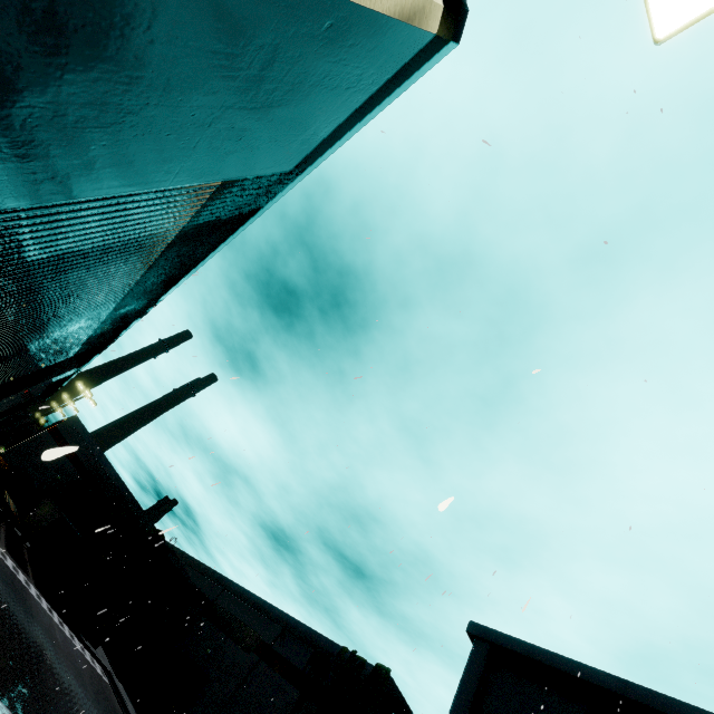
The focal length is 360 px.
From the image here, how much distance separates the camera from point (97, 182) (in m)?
1.15

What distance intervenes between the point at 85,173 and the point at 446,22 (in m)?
1.27

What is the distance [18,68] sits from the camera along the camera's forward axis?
2.19ft

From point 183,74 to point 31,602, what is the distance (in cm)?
3582

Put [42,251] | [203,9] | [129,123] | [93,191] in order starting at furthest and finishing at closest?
[42,251], [93,191], [129,123], [203,9]

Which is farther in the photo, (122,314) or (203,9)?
(122,314)

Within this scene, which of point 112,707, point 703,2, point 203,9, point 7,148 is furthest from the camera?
point 112,707

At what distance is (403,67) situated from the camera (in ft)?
4.41

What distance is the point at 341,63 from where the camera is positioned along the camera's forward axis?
1.14 meters

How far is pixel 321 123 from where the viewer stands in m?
1.50

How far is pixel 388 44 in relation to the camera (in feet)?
3.81

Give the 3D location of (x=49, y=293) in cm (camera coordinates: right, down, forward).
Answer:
(-234, -48, 272)

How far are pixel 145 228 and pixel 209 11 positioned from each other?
6.39 ft

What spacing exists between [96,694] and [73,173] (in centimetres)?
3424

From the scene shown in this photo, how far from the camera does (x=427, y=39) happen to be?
4.09 feet

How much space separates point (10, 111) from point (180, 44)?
38 cm

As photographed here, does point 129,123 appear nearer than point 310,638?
Yes

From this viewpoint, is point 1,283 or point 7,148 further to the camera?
point 1,283

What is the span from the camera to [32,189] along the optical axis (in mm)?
1028

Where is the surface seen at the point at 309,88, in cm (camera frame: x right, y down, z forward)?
(-16, -90, 120)

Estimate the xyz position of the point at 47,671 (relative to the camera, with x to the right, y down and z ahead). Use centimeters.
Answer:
(-1488, 1509, 1716)

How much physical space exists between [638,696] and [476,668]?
25.4ft

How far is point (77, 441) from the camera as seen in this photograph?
48.1 meters
